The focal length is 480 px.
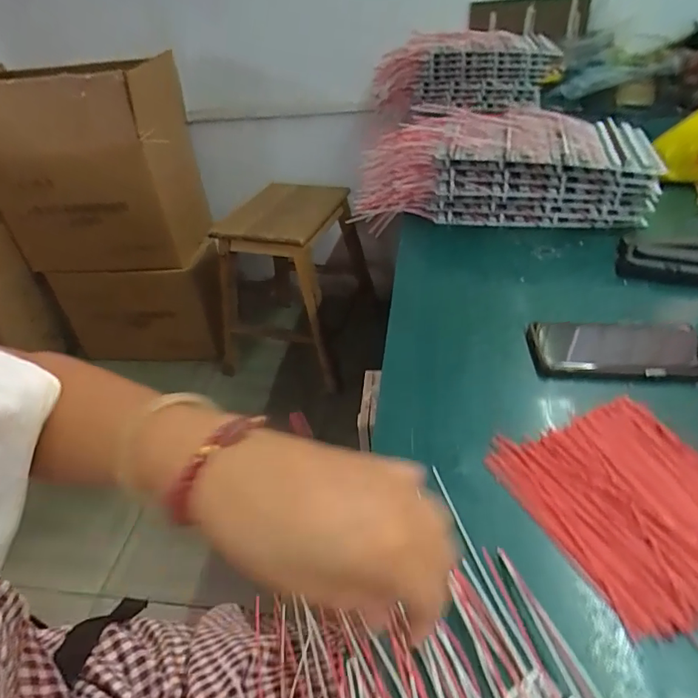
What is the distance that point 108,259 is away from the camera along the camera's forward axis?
132.5 centimetres

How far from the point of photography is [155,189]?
4.113 feet

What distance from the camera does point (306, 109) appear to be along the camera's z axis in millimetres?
1384

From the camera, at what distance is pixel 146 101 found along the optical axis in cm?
111.2

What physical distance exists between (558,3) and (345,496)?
1.341 metres

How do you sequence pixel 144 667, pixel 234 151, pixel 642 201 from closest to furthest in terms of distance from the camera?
pixel 144 667, pixel 642 201, pixel 234 151

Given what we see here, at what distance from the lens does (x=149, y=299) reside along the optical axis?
4.561 ft

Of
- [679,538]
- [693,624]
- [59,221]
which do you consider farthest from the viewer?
[59,221]

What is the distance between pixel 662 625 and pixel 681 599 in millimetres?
21

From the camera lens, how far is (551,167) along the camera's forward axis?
0.629m

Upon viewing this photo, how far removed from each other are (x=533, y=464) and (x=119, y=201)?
4.086 feet

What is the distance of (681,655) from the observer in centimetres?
27.3

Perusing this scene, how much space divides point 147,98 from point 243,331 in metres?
0.629

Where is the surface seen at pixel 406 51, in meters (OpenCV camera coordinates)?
(0.127, -0.659, 1.071)

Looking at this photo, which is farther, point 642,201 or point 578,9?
point 578,9

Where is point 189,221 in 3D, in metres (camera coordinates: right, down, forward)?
(-0.443, -0.353, 1.341)

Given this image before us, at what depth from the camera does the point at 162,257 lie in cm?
133.2

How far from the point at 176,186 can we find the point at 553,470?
1.231m

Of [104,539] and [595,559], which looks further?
[104,539]

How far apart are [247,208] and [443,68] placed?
0.550 m

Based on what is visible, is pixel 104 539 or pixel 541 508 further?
pixel 104 539

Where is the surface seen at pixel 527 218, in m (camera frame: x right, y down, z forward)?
(0.254, -0.185, 0.687)

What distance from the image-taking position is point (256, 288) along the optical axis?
6.035 feet
